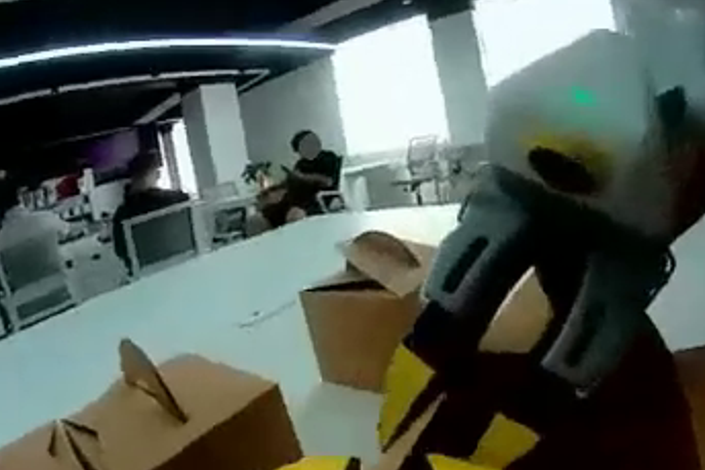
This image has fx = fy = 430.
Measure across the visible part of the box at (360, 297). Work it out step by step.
Physical size ≈ 12.9 cm
Endpoints: (335, 383), (380, 231)
Size in the image = √((380 - 335)² + (383 - 231)²) = 159 px
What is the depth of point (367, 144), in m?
5.088
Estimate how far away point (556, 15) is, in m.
3.675
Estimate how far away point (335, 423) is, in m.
0.295
